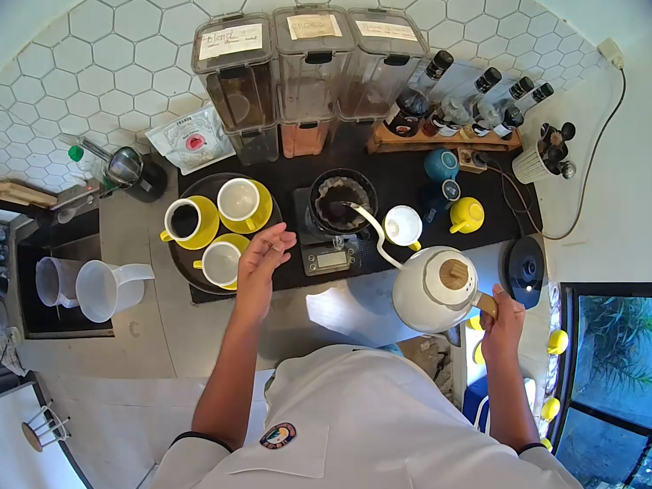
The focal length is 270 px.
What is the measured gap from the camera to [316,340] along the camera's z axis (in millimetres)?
598

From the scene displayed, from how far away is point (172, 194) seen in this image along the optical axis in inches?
23.11

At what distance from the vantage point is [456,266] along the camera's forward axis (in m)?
0.308

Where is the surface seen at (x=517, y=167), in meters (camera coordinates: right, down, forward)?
(0.609, -0.247, 0.675)

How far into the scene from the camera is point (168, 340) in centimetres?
54.1

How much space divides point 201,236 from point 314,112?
1.163 ft

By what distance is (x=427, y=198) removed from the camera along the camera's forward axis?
2.132 ft

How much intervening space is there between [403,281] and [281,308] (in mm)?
308

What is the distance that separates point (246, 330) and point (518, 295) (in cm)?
75.1

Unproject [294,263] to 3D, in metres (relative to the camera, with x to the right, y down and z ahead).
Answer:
(-0.071, 0.042, 0.600)

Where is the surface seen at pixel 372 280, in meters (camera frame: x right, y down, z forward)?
(0.111, 0.085, 0.632)

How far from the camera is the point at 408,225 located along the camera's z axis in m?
0.609

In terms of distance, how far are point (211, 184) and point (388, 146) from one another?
16.78 inches

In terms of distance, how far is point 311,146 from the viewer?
598mm

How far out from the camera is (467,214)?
615mm

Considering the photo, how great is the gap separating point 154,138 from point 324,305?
0.506 meters

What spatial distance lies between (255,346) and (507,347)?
1.195 feet

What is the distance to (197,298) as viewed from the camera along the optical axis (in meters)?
0.566
